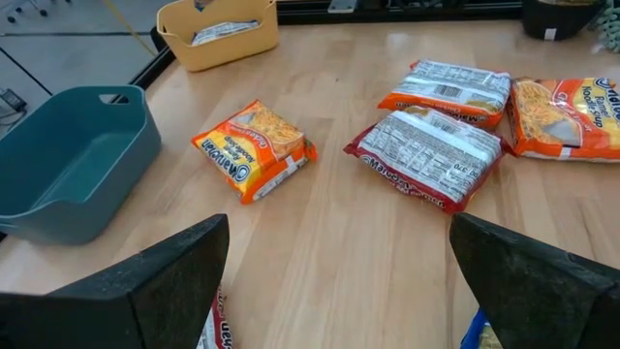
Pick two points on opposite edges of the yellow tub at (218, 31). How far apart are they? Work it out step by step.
Actual size ~ 19.0 cm
Edge pixels: (161, 35), (277, 35)
Apparent size = 277 - 161 = 116 px
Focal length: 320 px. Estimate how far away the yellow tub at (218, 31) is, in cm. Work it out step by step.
Depth = focal length * actual size / apparent size = 320 * 19.0 / 116 = 52.4 cm
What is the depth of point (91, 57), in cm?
269.7
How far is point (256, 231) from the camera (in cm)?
32.2
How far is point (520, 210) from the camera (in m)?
0.30
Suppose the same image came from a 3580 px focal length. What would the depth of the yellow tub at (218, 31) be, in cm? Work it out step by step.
Depth = focal length * actual size / apparent size = 3580 * 19.0 / 116 = 586.4 cm
